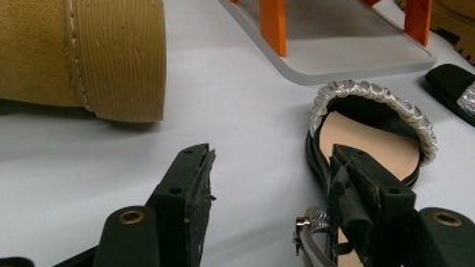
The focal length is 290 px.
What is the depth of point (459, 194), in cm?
23.1
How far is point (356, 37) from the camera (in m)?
0.362
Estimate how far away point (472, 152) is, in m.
0.275
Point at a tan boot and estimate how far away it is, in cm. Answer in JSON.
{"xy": [64, 48], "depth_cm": 14.0}
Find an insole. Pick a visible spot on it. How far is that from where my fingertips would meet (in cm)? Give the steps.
Where the fingertips would meet: pixel (271, 172), depth: about 11.4 cm
Insole: pixel (394, 149), depth: about 22.3 cm
Forward = object depth - fingertip depth = 22.3 - 11.4 = 10.9 cm
Right of the fingertips: about 10.3 cm
Down from the fingertips: about -1.0 cm
Distance = sqrt(forward^2 + right^2 + down^2) = sqrt(10.9^2 + 10.3^2 + (-1.0)^2) = 15.0 cm
